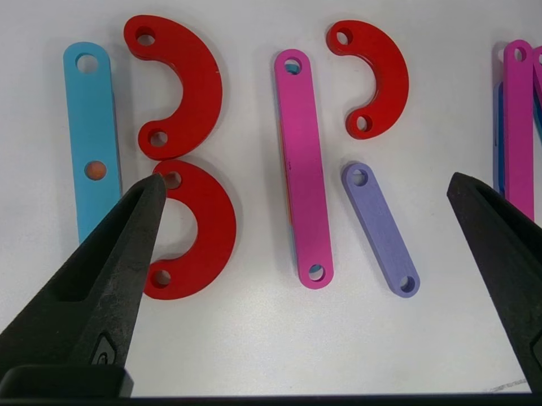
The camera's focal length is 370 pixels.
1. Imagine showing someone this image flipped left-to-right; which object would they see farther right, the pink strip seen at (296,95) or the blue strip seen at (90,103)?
the blue strip
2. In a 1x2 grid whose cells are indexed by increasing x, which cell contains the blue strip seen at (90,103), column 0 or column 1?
column 0
